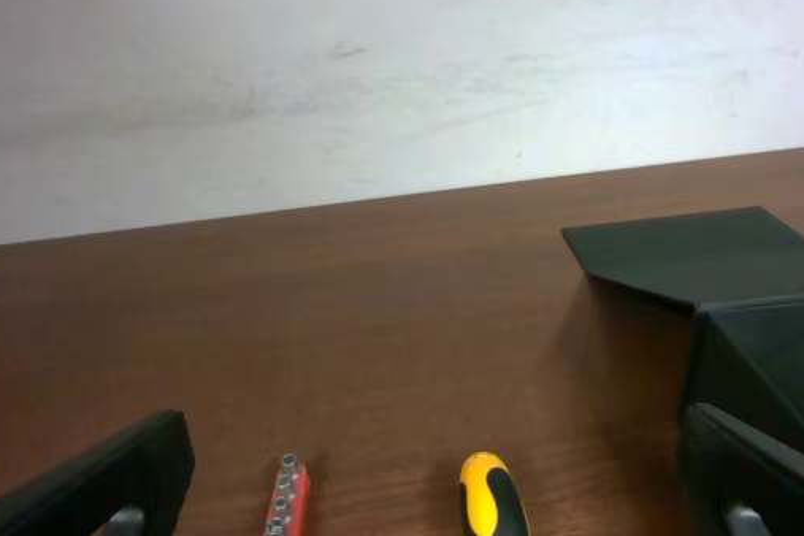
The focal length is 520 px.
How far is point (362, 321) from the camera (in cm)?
42.3
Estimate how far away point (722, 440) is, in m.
0.08
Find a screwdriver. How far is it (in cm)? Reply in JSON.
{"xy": [484, 478], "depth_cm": 24.8}
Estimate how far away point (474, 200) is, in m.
0.61
